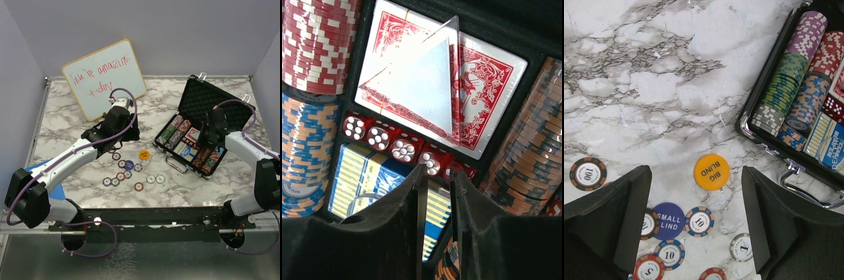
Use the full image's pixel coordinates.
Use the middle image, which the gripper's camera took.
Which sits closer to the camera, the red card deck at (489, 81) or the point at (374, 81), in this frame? the red card deck at (489, 81)
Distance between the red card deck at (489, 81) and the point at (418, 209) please around 78 mm
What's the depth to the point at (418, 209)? around 128 mm
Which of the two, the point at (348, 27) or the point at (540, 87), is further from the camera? the point at (348, 27)
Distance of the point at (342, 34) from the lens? around 146 mm
